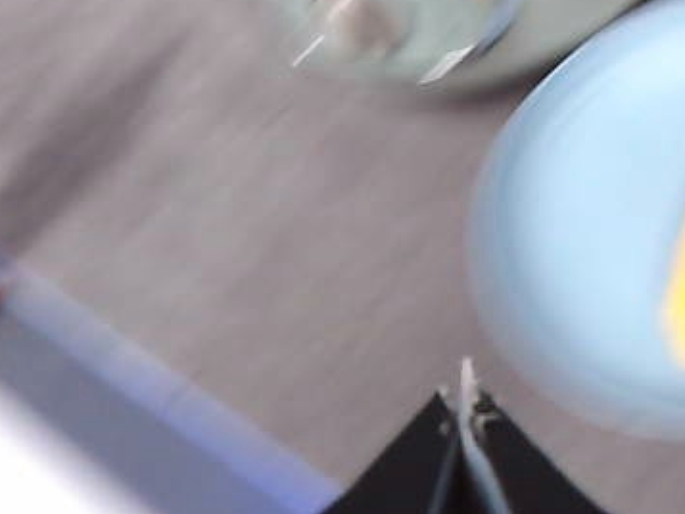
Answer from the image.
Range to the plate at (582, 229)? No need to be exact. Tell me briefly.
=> 0.37 m.
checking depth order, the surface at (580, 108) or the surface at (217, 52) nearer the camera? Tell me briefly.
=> It looks like the surface at (580, 108) is nearer.
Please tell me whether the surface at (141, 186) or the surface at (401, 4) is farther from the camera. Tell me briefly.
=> the surface at (141, 186)
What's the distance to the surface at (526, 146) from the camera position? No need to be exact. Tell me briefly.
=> Roughly 0.39 m.
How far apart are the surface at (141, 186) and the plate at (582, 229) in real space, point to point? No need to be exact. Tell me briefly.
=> They're about 0.27 m apart.
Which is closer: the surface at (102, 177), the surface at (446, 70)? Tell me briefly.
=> Closer: the surface at (446, 70)
